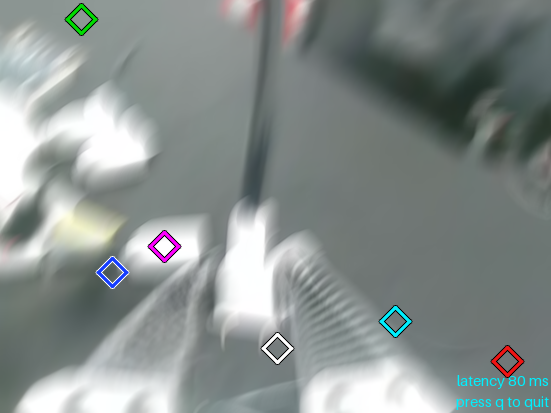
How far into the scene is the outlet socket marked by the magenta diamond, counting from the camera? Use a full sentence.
The distance between the lens and the outlet socket marked by the magenta diamond is 30.8 centimeters.
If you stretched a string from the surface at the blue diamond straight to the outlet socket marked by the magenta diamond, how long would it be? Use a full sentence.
The distance from the surface at the blue diamond to the outlet socket marked by the magenta diamond is 4.3 centimeters.
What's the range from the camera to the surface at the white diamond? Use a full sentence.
In camera coordinates, the surface at the white diamond has a depth of 29.0 centimeters.
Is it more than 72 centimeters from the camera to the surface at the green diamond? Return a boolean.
False
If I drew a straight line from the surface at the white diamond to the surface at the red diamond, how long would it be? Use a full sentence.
The segment joining the surface at the white diamond and the surface at the red diamond has a length of 18.8 centimeters.
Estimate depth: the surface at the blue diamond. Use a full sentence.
The surface at the blue diamond lies at roughly 30.0 centimeters from the camera.
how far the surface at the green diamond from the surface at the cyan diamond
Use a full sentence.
The distance of the surface at the green diamond from the surface at the cyan diamond is about 46.4 centimeters.
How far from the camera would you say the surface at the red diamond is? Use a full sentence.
Seen from the camera, the surface at the red diamond lies at a depth of 31.3 centimeters.
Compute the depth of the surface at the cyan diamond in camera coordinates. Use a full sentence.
Seen from the camera, the surface at the cyan diamond lies at a depth of 31.6 centimeters.
